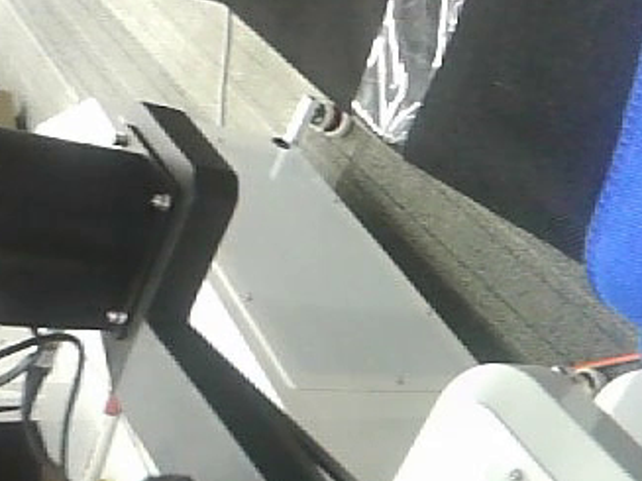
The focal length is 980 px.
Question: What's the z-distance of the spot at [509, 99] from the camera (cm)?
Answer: 34.0 cm.

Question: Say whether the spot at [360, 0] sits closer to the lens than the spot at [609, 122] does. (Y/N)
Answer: N.

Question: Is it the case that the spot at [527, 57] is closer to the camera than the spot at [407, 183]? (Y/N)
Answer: Y.

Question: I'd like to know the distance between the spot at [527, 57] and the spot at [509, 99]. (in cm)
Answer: 1.5 cm.

